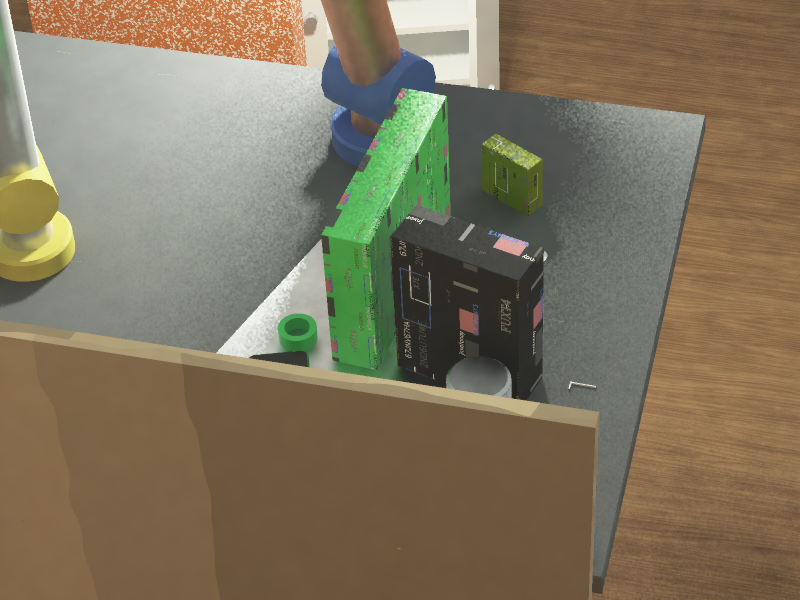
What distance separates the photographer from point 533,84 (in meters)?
4.375

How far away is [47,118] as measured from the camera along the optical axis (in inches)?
112.45

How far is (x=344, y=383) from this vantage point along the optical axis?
1.876m

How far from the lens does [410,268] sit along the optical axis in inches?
92.57

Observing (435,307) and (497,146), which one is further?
(497,146)

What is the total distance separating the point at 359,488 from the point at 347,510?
3.9 centimetres

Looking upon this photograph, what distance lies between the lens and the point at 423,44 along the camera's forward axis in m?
4.240

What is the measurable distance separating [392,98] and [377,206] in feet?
1.060

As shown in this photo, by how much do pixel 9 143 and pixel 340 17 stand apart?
441mm

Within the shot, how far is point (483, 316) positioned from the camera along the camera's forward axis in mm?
2340

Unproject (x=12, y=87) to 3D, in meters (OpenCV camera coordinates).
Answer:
(-0.463, -0.254, 2.439)

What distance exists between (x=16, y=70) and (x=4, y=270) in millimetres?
295

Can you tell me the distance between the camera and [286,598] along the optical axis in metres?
2.120

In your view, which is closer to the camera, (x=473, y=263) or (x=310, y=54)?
(x=473, y=263)

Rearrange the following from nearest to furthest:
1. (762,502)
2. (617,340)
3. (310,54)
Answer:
(617,340) < (762,502) < (310,54)

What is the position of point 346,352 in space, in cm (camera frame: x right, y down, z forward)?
(-6.5, 6.4, 247.3)

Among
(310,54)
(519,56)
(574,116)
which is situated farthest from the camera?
(519,56)

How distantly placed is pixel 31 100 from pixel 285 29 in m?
0.942

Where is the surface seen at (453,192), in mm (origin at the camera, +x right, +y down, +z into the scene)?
(71, -143, 2708)

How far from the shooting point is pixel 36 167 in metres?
2.540

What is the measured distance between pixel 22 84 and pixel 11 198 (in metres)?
0.150

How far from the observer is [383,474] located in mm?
1942
